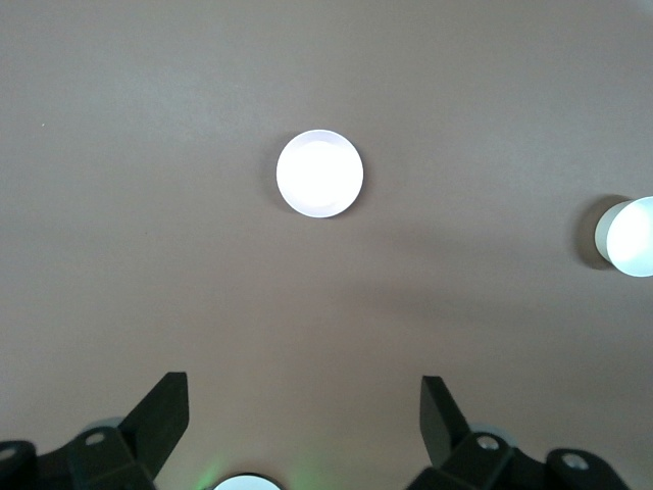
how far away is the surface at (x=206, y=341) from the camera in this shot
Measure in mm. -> 637 millimetres
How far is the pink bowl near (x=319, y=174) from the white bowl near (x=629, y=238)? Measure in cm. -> 45.8 centimetres
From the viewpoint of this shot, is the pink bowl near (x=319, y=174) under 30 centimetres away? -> No
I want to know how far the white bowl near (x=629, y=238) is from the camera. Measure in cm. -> 56.6 centimetres
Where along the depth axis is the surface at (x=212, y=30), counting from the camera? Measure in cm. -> 54.9 centimetres
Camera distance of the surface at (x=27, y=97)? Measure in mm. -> 561 millimetres
